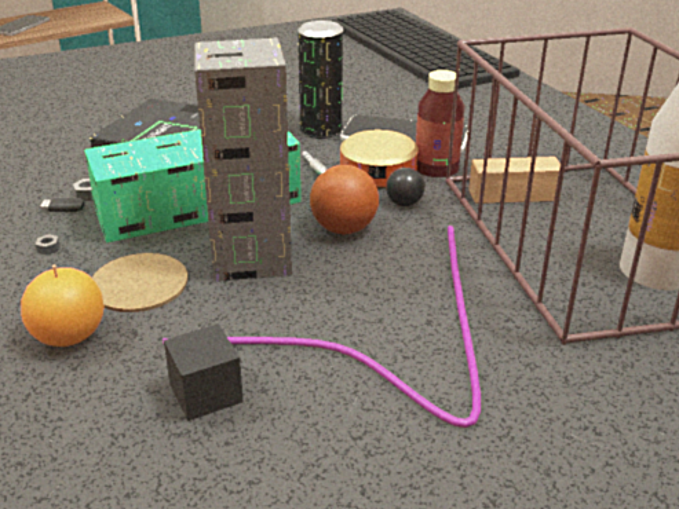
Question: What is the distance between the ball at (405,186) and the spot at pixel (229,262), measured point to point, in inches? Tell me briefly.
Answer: Approximately 8.1 inches.

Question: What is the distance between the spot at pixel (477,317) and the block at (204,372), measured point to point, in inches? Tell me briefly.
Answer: Approximately 9.4 inches.

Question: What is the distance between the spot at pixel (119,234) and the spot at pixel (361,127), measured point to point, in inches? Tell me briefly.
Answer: Approximately 13.9 inches.

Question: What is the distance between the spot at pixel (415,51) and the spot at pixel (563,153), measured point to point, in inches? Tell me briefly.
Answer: Approximately 25.2 inches.

